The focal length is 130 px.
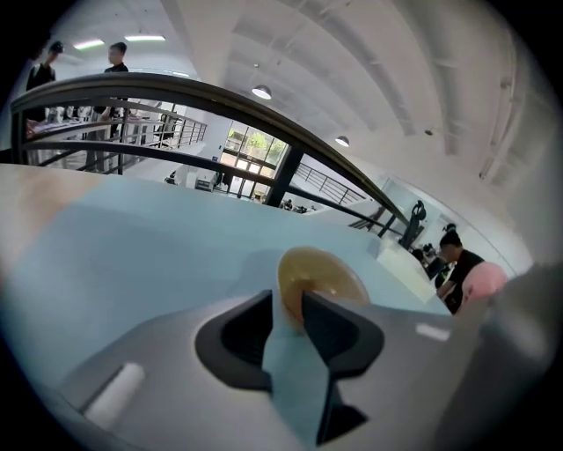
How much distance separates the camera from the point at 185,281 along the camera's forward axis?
0.131m

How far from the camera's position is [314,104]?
4349mm

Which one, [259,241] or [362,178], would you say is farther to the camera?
[362,178]

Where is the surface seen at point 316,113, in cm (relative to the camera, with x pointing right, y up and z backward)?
(141.1, 513.0, -496.7)

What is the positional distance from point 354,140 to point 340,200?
2.833 m

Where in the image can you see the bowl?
[321,277]

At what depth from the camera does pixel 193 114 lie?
377.6 cm

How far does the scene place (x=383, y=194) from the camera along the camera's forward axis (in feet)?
2.894

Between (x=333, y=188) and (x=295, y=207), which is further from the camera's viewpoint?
(x=295, y=207)

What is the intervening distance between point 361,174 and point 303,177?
7.412m

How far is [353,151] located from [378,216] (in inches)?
123.80

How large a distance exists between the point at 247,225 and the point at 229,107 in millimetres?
363

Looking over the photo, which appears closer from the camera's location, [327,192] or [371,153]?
[371,153]

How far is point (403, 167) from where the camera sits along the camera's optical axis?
3.483m

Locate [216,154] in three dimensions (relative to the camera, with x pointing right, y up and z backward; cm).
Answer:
(-384.1, 395.3, -647.8)

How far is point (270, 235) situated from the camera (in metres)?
0.285

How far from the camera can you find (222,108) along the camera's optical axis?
0.298 meters

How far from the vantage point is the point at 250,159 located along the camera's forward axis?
742.7 centimetres
